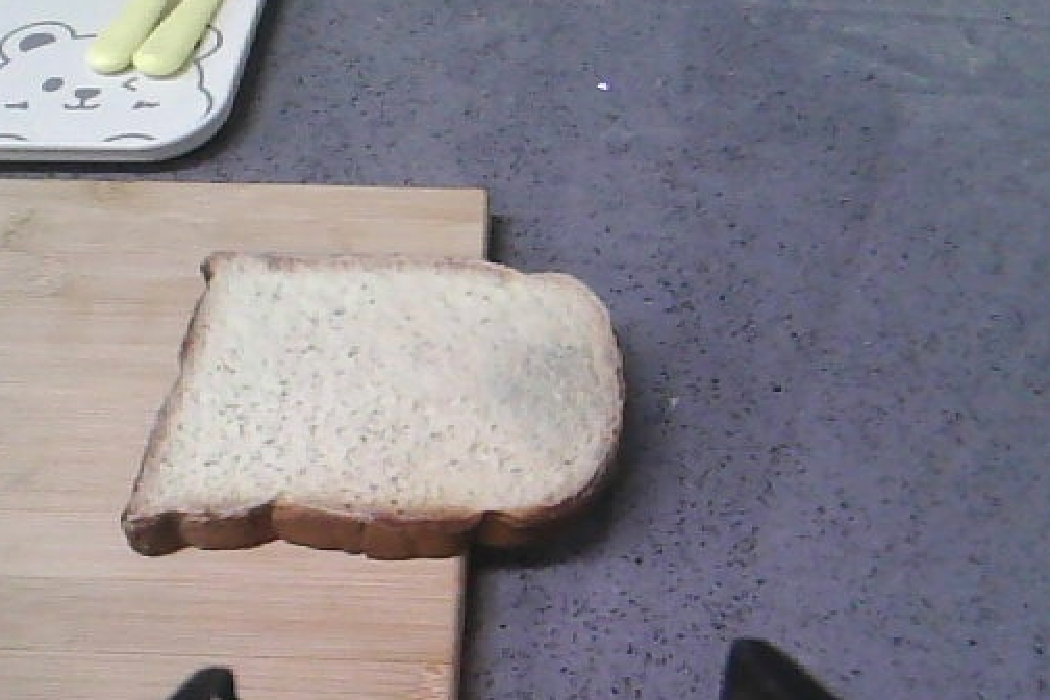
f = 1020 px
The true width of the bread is 5.4 inches.
